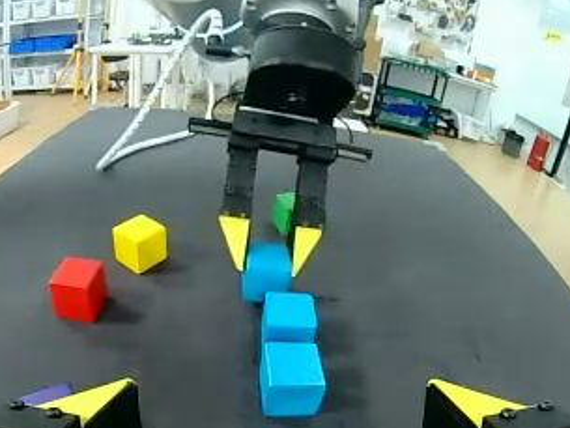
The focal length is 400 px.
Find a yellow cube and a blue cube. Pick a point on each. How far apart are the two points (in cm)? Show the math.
Yellow cube: at (141, 238), depth ≈ 27.4 cm
Blue cube: at (290, 369), depth ≈ 19.8 cm
Difference in the image plane ≈ 13.0 cm
Depth difference = 27.4 - 19.8 = 7.6 cm
Total distance = √(difference in the image plane² + depth difference²) = √(13.0² + 7.6²) = 15.1 cm
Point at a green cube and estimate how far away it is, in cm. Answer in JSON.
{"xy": [277, 214], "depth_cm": 37.0}
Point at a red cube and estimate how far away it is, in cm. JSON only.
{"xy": [79, 281], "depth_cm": 22.3}
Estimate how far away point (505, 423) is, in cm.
6.6
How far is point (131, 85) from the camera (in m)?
2.604
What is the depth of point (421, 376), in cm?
24.3
